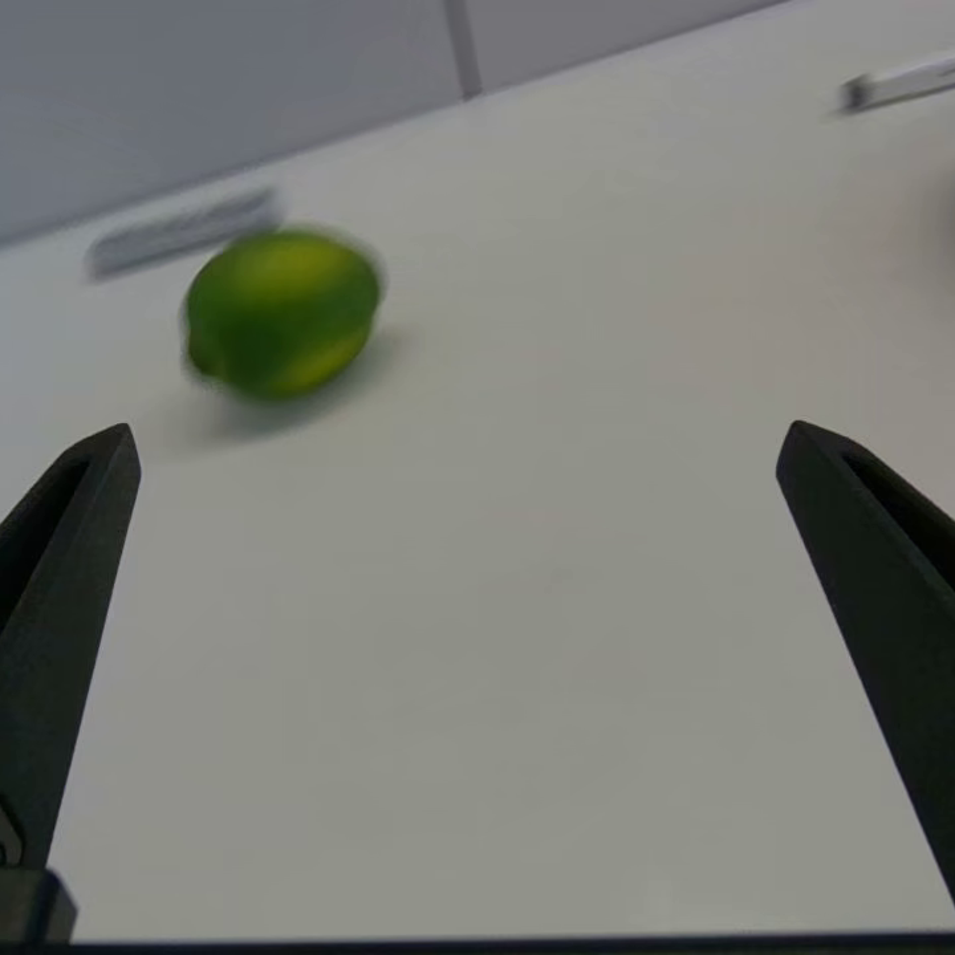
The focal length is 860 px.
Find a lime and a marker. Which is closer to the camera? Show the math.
Lime: pixel (283, 296), depth ≈ 33.3 cm
Marker: pixel (873, 94), depth ≈ 43.4 cm
Comparison: 33.3 < 43.4
Answer: lime
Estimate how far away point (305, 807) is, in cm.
22.1
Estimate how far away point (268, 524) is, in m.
0.31
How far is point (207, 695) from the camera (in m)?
0.26
